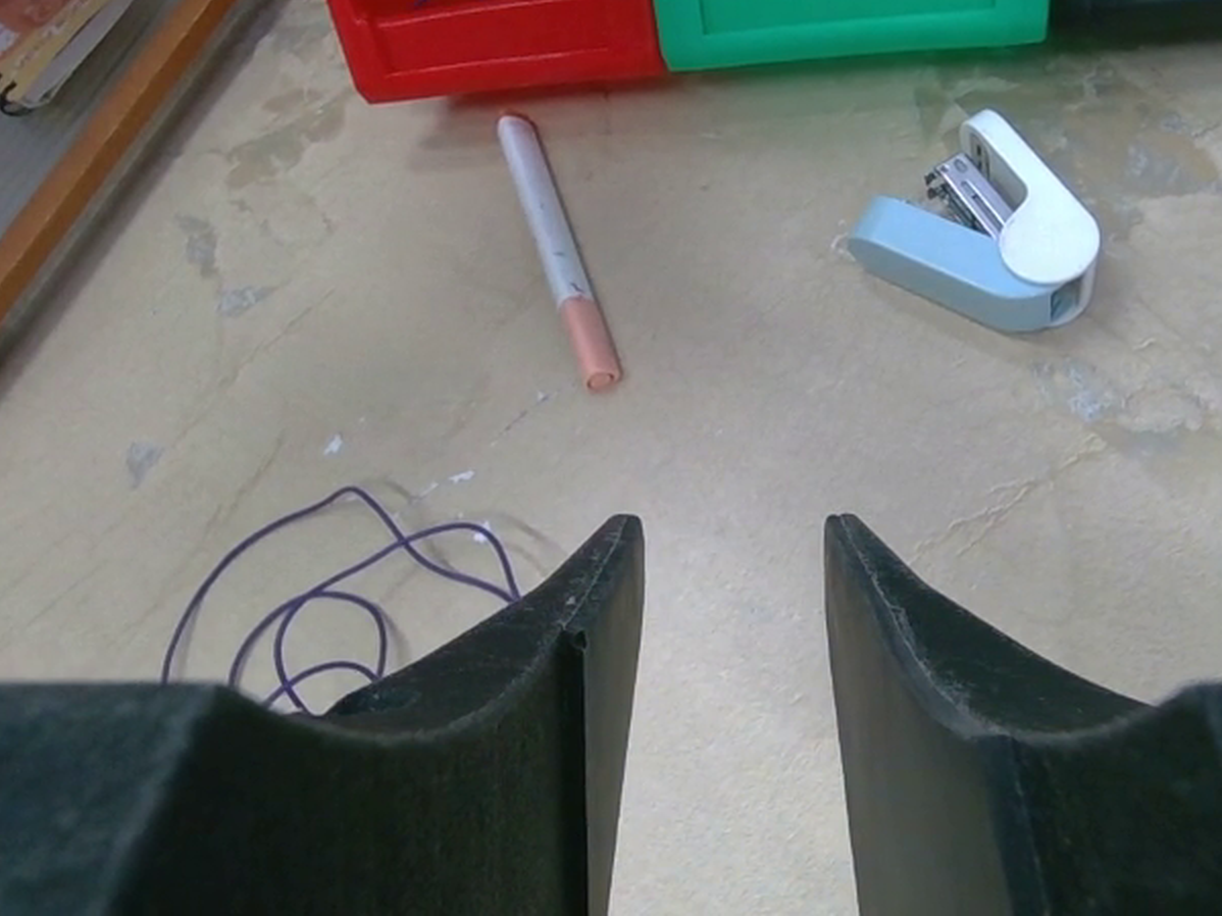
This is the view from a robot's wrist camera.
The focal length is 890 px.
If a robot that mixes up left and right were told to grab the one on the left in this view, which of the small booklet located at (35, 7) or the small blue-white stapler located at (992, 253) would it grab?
the small blue-white stapler
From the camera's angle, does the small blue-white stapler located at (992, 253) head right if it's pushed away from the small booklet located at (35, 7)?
yes
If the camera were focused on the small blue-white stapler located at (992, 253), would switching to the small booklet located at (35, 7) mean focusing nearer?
no
